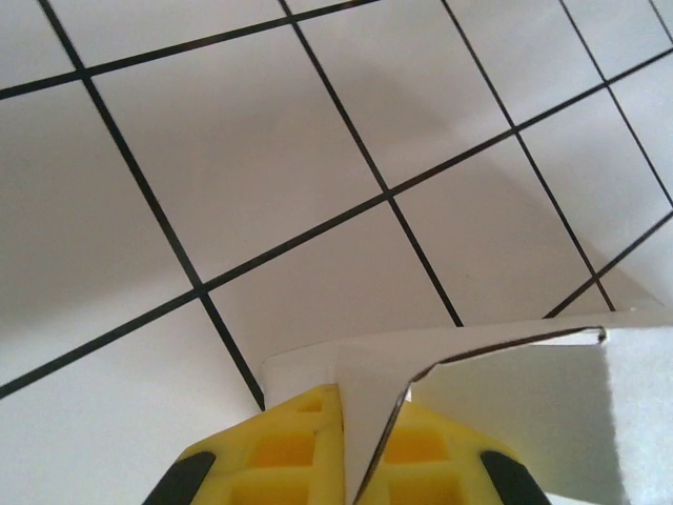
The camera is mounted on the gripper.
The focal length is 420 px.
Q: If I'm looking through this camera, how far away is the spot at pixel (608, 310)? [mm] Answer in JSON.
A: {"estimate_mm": 244}
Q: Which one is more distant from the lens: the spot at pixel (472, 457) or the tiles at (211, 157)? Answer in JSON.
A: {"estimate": "tiles at (211, 157)"}
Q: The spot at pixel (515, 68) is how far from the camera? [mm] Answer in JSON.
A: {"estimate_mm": 256}
